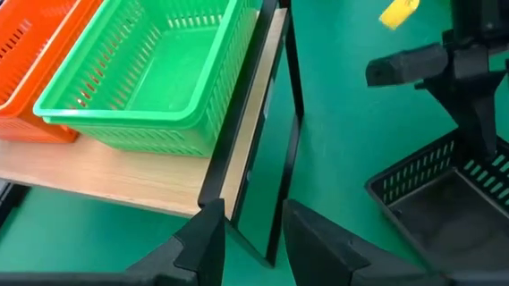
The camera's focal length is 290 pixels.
what correction lines the end effector up with the green basket at (139, 88)? horizontal and vertical
Use a full sentence.
To aim the arm at the green basket at (139, 88), jog it 3.5 inches left and 1.2 inches up.
Tell me how much farther the gripper must advance to line up with the black basket at (442, 192). Use a full sentence.
Moving straight along its axis, the tool tip reaches the level of the black basket at (442, 192) after 6.2 inches.
How should I move, left or right, to get my gripper in line with the black basket at (442, 192)? Use a full sentence.
In the photo, the black basket at (442, 192) is found to the right of the gripper.
Would a 4 inches advance of the TCP along its approach vector fall short of the green basket at (139, 88)? Reply YES or NO.
YES
